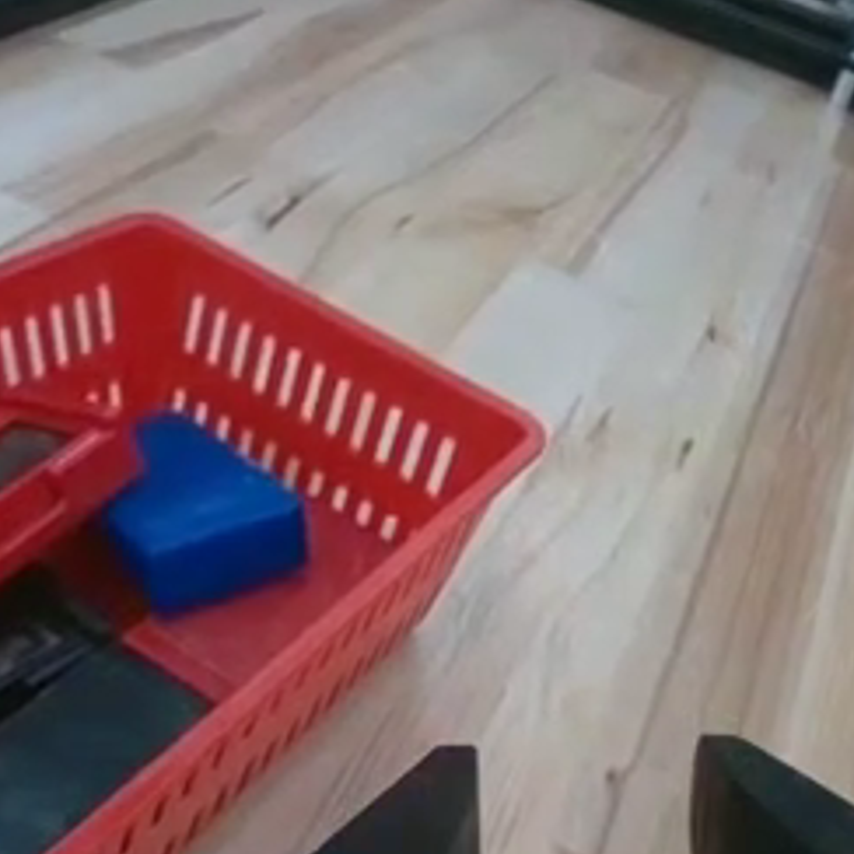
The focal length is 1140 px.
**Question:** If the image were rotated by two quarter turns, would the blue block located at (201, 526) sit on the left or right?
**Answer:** Right

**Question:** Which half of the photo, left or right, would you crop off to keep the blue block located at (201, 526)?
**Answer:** Right

